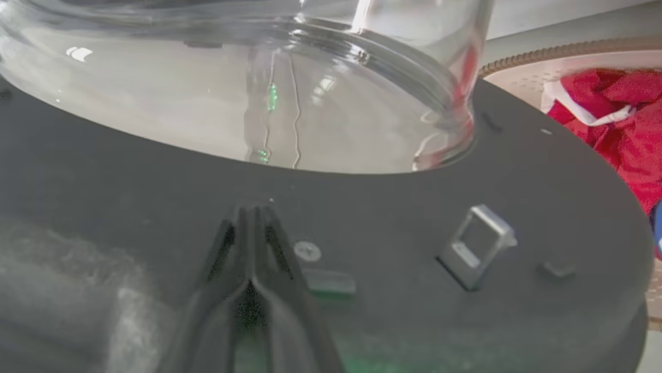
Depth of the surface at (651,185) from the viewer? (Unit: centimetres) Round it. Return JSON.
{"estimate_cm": 42}
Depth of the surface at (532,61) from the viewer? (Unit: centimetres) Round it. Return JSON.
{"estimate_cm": 49}
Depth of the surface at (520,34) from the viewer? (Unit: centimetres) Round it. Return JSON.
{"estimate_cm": 58}
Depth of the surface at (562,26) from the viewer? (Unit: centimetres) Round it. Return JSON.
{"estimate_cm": 55}
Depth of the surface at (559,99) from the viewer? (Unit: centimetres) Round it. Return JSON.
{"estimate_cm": 51}
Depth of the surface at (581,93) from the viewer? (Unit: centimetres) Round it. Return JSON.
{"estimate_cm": 49}
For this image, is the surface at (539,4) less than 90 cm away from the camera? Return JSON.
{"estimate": true}
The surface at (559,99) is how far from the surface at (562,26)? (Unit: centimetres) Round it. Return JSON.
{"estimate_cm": 11}
